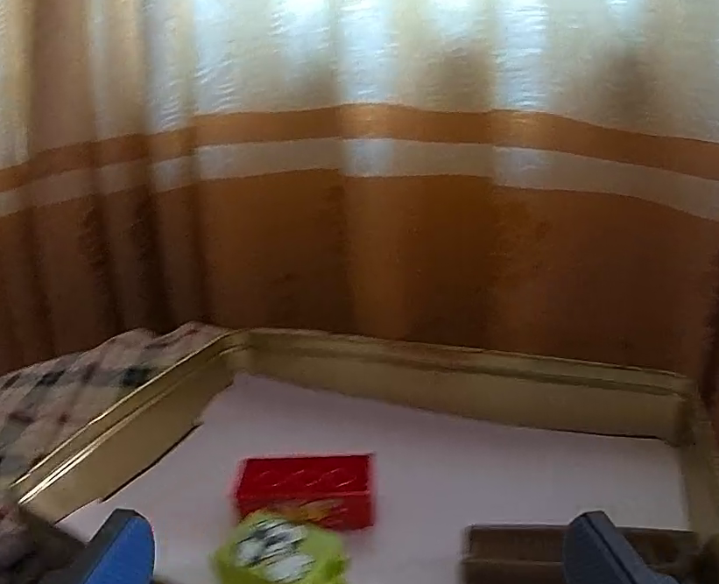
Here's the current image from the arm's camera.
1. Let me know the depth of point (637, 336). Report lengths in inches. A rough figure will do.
19
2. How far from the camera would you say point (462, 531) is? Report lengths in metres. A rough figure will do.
0.22
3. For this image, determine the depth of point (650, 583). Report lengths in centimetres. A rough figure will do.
7
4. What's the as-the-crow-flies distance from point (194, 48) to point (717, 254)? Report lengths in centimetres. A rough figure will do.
52
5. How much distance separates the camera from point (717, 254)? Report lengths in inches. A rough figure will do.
15
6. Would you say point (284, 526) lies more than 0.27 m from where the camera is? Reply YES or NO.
NO
